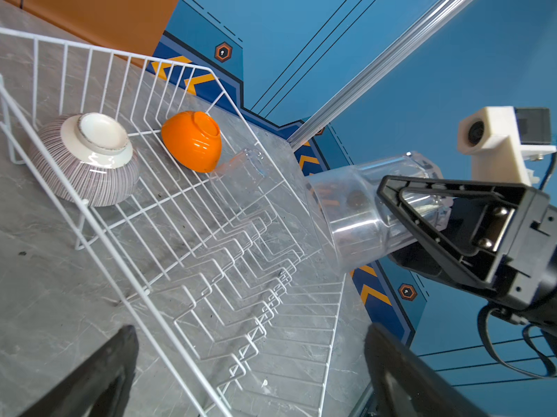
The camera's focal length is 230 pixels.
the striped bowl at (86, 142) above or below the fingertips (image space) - above
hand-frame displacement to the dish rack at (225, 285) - 42 mm left, then 193 mm down, then 223 mm forward
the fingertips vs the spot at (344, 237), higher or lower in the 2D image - lower
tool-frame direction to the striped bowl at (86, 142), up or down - up
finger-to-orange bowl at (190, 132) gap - 353 mm
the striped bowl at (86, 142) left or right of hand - left
